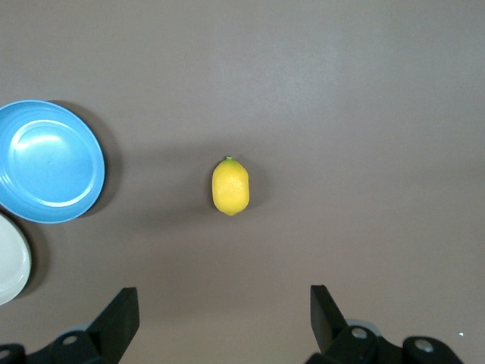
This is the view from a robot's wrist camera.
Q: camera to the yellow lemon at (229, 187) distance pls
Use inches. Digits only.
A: 17.3
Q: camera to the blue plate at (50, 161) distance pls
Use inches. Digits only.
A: 18.8
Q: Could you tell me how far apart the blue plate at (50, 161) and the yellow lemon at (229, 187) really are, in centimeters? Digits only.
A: 30.2
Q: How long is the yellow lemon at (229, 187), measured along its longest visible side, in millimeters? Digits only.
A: 92
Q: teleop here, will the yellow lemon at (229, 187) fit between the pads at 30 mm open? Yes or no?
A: No
